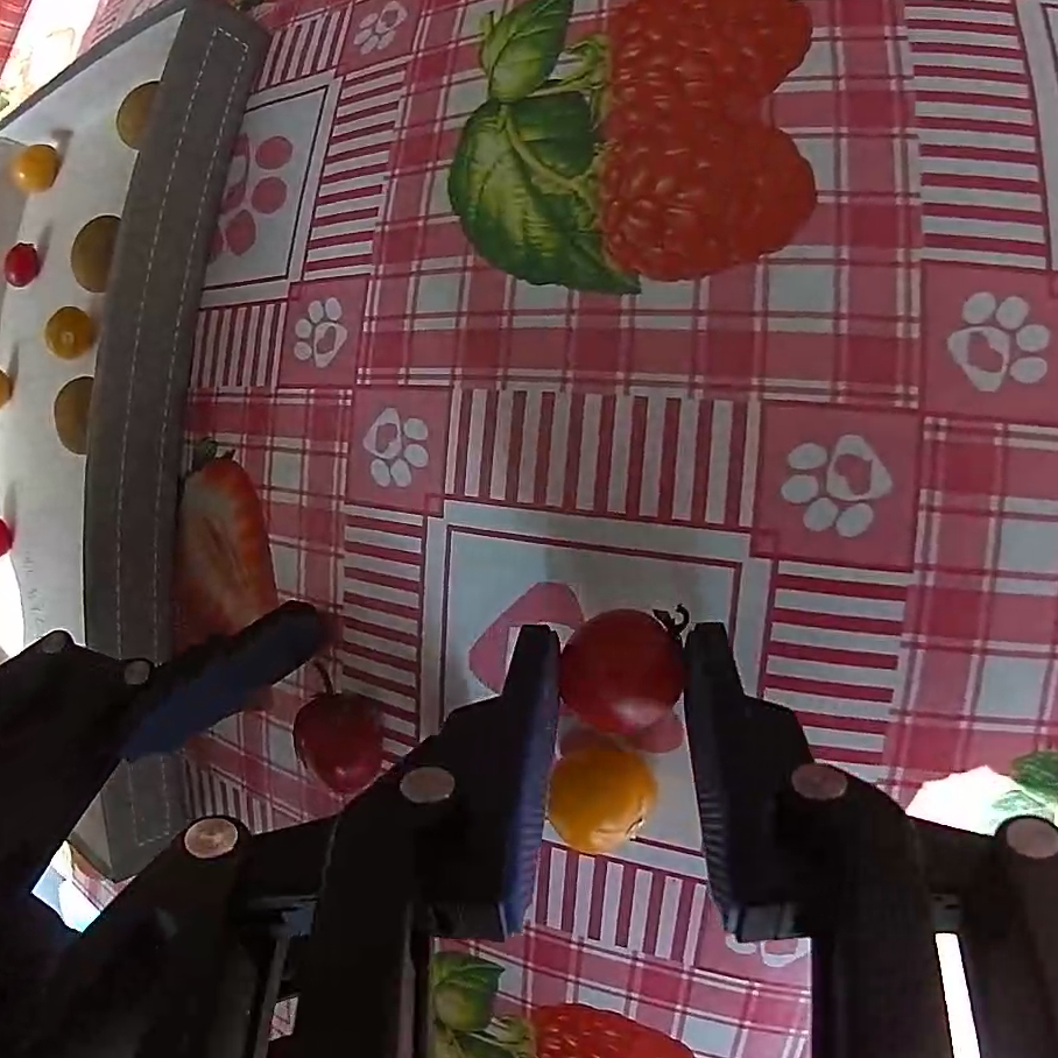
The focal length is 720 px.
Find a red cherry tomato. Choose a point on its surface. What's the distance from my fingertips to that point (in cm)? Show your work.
Where the fingertips would meet: at (623, 666), depth ≈ 12.9 cm
Red cherry tomato: at (622, 671), depth ≈ 11.4 cm
Forward = object depth - fingertip depth = 11.4 - 12.9 = -1.5 cm
Right of the fingertips ≈ 0.0 cm
Down from the fingertips ≈ -0.3 cm
Distance = √(forward² + right² + down²) = √((-1.5)² + 0.0² + (-0.3)²) = 1.5 cm
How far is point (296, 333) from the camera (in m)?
0.175
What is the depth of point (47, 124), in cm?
23.3
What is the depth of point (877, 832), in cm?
6.8
